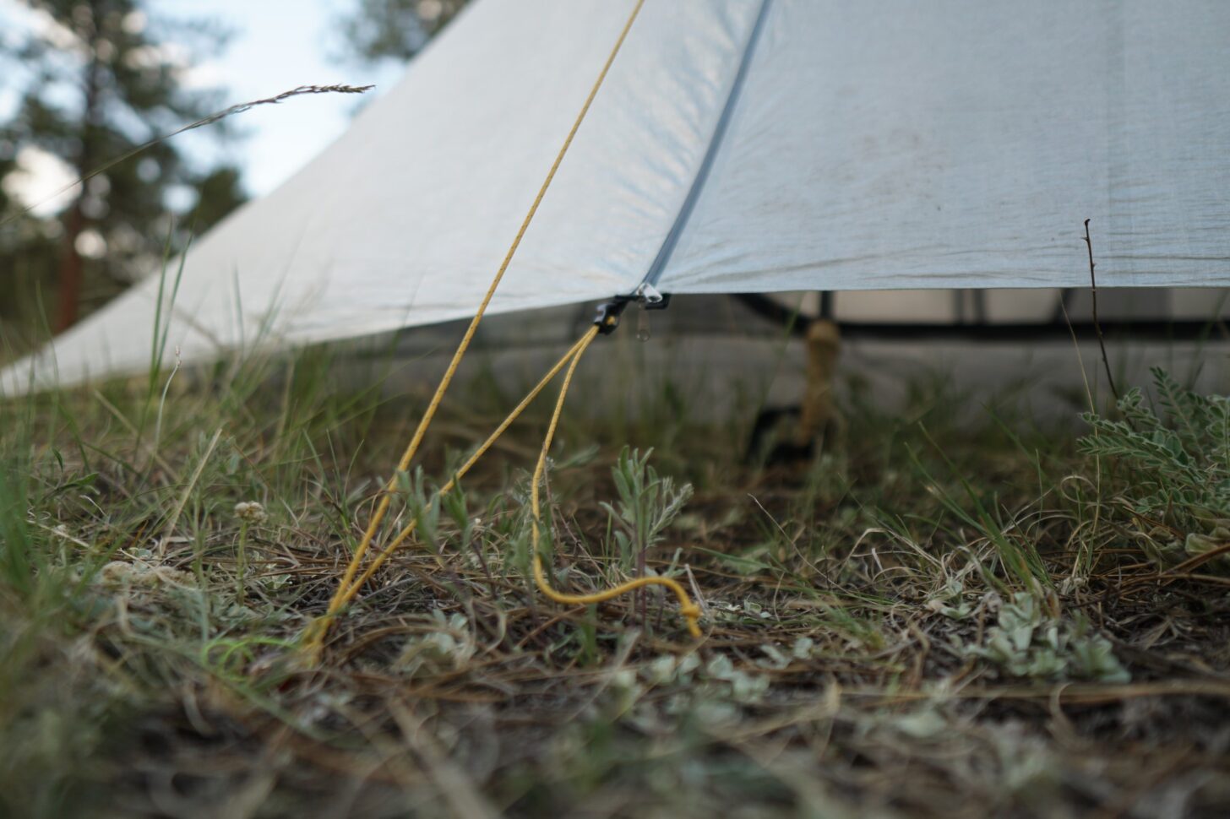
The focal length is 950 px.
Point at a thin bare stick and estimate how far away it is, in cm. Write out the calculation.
Pixel: (1095, 314)
Endpoints: (1085, 220), (1116, 400)
Apparent span = √((1116 − 1085)² + (400 − 220)²) = 183 px
Actual span ≈ 11.5 cm
Distance from the camera = focal length × actual span ÷ apparent span = 950 × 11.5 ÷ 183 = 59.7 cm
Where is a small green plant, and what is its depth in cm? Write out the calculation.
Pixel: (1047, 646)
Endpoints: (987, 630), (1130, 675)
Apparent span = √((1130 − 987)² + (675 − 630)²) = 150 px
Actual span ≈ 7.9 cm
Distance from the camera = focal length × actual span ÷ apparent span = 950 × 7.9 ÷ 150 = 50.0 cm
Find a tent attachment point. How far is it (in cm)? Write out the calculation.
Pixel: (622, 304)
Endpoints: (594, 322), (668, 293)
Apparent span = √((668 − 594)² + (322 − 293)²) = 79 px
Actual span ≈ 5.8 cm
Distance from the camera = focal length × actual span ÷ apparent span = 950 × 5.8 ÷ 79 = 69.7 cm
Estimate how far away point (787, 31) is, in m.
0.810
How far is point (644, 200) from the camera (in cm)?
75.6
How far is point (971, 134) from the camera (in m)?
0.703
